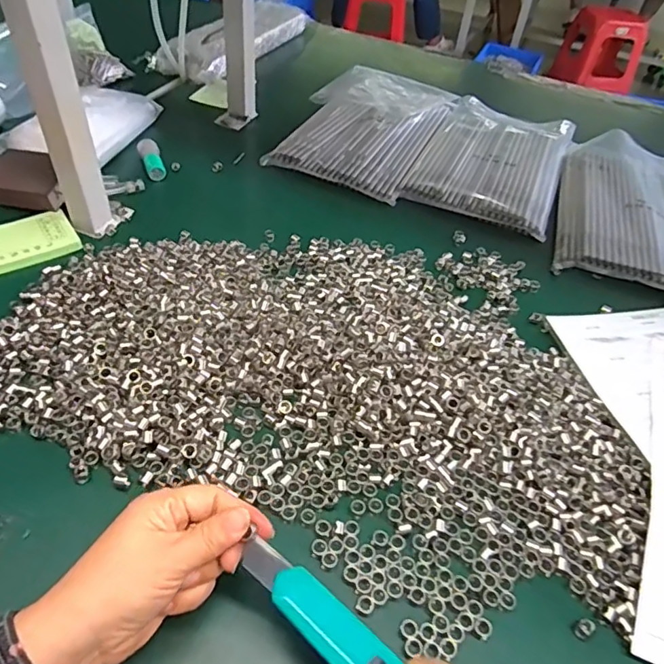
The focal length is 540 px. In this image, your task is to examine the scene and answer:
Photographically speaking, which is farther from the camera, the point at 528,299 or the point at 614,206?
the point at 614,206

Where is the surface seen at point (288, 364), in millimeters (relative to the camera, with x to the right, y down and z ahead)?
(-36, 27, 446)

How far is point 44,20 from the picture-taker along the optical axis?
1.433ft

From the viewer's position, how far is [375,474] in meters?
0.391

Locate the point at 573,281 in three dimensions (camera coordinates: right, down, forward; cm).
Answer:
(26.8, -5.6, 59.4)

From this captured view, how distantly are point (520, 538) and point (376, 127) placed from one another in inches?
23.34

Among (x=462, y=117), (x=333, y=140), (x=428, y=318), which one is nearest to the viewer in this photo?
(x=428, y=318)

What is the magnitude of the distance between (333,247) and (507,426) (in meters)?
0.272

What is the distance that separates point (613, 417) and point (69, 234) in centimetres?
54.5

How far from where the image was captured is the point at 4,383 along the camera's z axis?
0.421 meters

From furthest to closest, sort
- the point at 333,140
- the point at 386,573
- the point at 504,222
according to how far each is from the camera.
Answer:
the point at 333,140 > the point at 504,222 > the point at 386,573

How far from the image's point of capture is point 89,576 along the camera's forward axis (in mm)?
270

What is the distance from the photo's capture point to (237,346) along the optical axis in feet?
1.475

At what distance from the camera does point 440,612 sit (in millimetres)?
329

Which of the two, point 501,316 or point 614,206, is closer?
point 501,316

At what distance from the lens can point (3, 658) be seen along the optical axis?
0.788 feet

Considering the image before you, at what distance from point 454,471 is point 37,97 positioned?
1.586 ft

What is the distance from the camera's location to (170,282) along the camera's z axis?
0.499m

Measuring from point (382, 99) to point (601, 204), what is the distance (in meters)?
0.354

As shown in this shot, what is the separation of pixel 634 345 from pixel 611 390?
7.3 cm

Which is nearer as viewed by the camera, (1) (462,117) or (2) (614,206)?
(2) (614,206)

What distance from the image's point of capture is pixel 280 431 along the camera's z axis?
41.1 centimetres

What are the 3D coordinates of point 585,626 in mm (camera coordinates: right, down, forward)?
(157, 182, 332)
